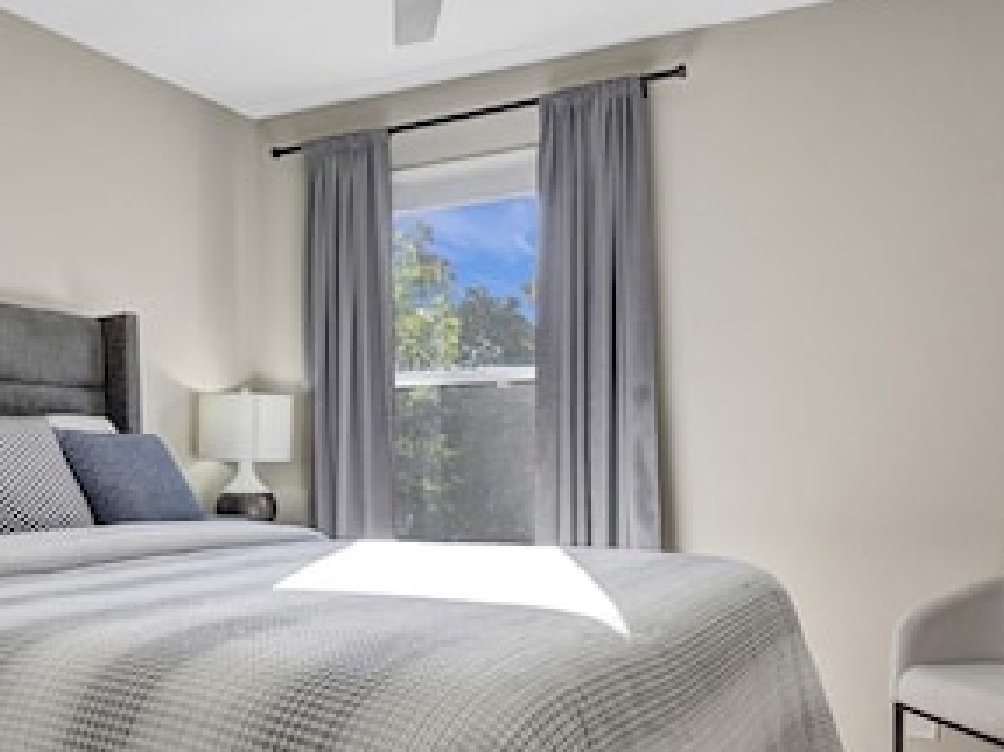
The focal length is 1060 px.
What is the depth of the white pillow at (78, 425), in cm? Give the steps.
Opposite edges: (46, 421), (115, 425)
Actual span: about 21.9 cm
Span in pixels = sqrt((115 - 46)^2 + (425 - 421)^2) = 69 px
Depth = focal length * actual span / span in pixels = 1060 * 21.9 / 69 = 336.4 cm
